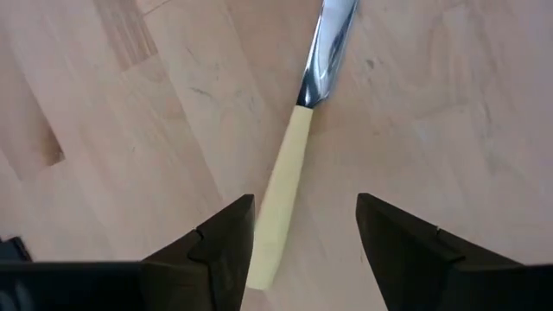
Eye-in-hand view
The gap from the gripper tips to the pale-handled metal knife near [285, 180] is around 4 cm.
